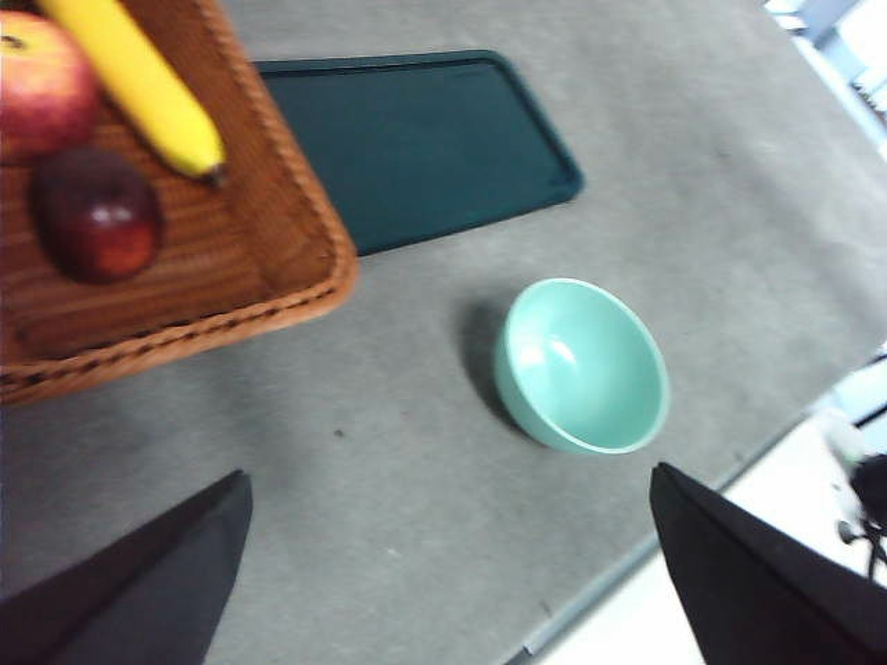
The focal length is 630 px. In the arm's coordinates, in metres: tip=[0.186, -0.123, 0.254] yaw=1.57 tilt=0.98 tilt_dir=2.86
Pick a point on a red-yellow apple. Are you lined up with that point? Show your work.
Red-yellow apple: at (47, 86)
Where the gripper would land if lowered vertically: (273, 637)
Gap right in the image: about -0.154 m
Gap up in the image: about 0.226 m
Image right, in the arm's axes = (cos(yaw), sin(yaw)) = (cos(1.57), sin(1.57)) = (0.001, 1.000)
Image up, in the arm's axes = (-sin(yaw), cos(yaw)) = (-1.000, 0.001)
Move = gap right * image right + gap up * image up = -0.154 * (0.001, 1.000) + 0.226 * (-1.000, 0.001) = (-0.226, -0.154) m
Target = tip + move = (0.186, -0.123) + (-0.226, -0.154) = (-0.040, -0.277) m
Distance to move = sqrt((-0.226)^2 + (-0.154)^2) = 0.273 m
Lined up (within 0.02 m)? 0.273 >= 0.02, so no
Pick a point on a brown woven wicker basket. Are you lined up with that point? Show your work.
Brown woven wicker basket: at (257, 259)
Where the gripper would land if lowered vertically: (273, 637)
Gap right in the image: about -0.043 m
Gap up in the image: about 0.201 m
Image right, in the arm's axes = (cos(yaw), sin(yaw)) = (cos(1.57), sin(1.57)) = (0.001, 1.000)
Image up, in the arm's axes = (-sin(yaw), cos(yaw)) = (-1.000, 0.001)
Move = gap right * image right + gap up * image up = -0.043 * (0.001, 1.000) + 0.201 * (-1.000, 0.001) = (-0.201, -0.043) m
Target = tip + move = (0.186, -0.123) + (-0.201, -0.043) = (-0.015, -0.166) m
Distance to move = sqrt((-0.201)^2 + (-0.043)^2) = 0.206 m
Lined up (within 0.02 m)? 0.206 >= 0.02, so no
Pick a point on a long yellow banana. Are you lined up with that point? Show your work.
Long yellow banana: at (140, 79)
Where the gripper would land if lowered vertically: (273, 637)
Gap right in the image: about -0.123 m
Gap up in the image: about 0.272 m
Image right, in the arm's axes = (cos(yaw), sin(yaw)) = (cos(1.57), sin(1.57)) = (0.001, 1.000)
Image up, in the arm's axes = (-sin(yaw), cos(yaw)) = (-1.000, 0.001)
Move = gap right * image right + gap up * image up = -0.123 * (0.001, 1.000) + 0.272 * (-1.000, 0.001) = (-0.272, -0.123) m
Target = tip + move = (0.186, -0.123) + (-0.272, -0.123) = (-0.086, -0.246) m
Distance to move = sqrt((-0.272)^2 + (-0.123)^2) = 0.299 m
Lined up (within 0.02 m)? 0.299 >= 0.02, so no
